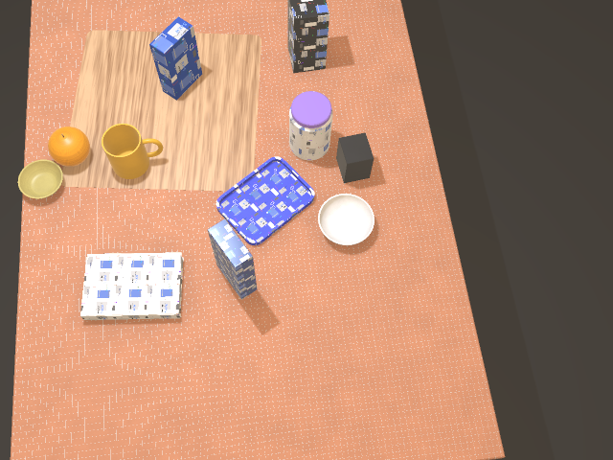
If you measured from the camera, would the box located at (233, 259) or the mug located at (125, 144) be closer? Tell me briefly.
The box, by the look of it.
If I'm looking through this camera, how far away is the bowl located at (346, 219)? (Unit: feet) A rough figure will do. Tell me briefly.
Estimated at 5 feet.
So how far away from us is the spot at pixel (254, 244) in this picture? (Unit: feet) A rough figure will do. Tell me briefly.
Roughly 5 feet.
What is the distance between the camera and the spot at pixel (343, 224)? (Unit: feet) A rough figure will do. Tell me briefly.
Roughly 5 feet.
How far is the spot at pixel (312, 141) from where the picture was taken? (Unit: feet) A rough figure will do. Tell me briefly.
The spot at pixel (312, 141) sits about 5 feet away.
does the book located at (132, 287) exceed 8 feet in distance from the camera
No
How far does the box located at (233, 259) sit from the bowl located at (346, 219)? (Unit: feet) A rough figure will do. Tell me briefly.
Looks like 1 foot.
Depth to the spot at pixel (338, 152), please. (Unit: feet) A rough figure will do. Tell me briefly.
The camera is 5 feet from the spot at pixel (338, 152).
